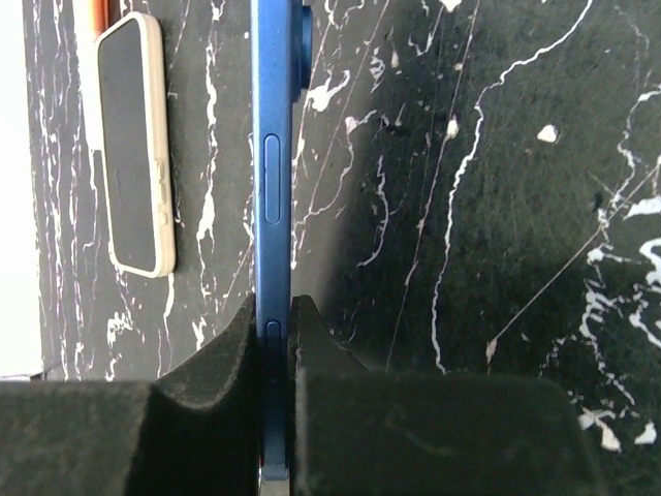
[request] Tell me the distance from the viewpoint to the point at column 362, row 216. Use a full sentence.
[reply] The point at column 362, row 216 appears at a camera distance of 16.1 centimeters.
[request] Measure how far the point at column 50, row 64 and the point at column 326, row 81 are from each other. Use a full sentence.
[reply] The Euclidean distance from the point at column 50, row 64 to the point at column 326, row 81 measures 36.1 centimeters.
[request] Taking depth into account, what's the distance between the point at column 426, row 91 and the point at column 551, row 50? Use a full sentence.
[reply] From the point at column 426, row 91 to the point at column 551, row 50 it is 3.5 centimeters.
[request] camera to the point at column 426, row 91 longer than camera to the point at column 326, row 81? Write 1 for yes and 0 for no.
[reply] 0
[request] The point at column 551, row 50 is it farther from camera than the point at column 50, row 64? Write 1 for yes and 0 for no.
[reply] 0
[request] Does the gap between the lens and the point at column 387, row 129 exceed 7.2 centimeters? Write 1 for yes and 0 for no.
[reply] 1
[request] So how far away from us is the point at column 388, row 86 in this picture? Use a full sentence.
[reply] Looking through the camera, the point at column 388, row 86 is about 14.6 centimeters away.
